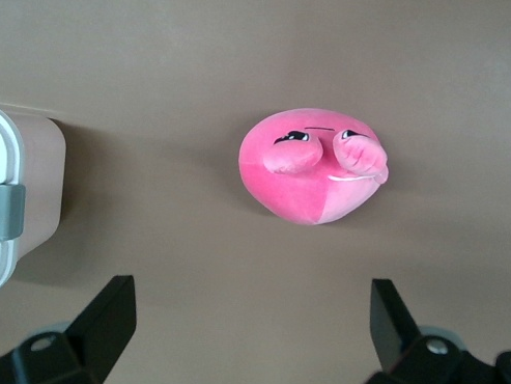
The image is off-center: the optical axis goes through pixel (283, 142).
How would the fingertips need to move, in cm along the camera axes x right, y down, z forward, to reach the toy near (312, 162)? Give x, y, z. (4.0, -4.0, 24.0)
